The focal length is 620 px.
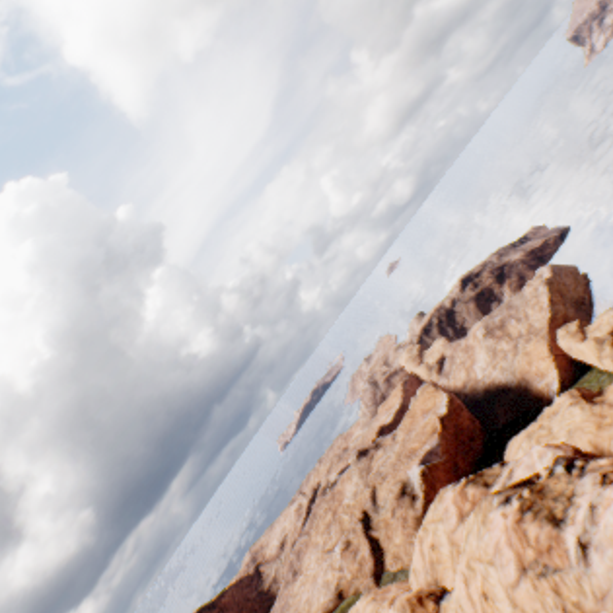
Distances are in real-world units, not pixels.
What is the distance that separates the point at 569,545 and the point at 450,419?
4623cm

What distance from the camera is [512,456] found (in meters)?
69.9

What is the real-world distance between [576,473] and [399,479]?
38.4 metres

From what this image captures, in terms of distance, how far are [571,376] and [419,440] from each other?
19402 mm

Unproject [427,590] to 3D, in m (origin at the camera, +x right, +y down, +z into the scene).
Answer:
(7.87, 20.03, 52.16)

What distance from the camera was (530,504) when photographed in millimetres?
39408

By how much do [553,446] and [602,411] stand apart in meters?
9.53

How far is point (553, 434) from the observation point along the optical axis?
62446 millimetres

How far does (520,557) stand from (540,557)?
1.17 meters

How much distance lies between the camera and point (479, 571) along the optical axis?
4124 centimetres

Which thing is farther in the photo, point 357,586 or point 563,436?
point 357,586

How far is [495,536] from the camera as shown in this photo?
40685 mm

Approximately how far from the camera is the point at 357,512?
82747mm

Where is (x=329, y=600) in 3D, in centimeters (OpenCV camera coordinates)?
(126, 3094, 7557)

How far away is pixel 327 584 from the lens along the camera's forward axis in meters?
78.5

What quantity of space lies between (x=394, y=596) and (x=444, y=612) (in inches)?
373

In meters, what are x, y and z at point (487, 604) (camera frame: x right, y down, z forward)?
(9.40, 16.14, 40.98)

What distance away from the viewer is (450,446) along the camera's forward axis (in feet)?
261

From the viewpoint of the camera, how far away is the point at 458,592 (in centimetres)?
4491

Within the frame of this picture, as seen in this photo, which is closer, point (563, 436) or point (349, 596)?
point (563, 436)
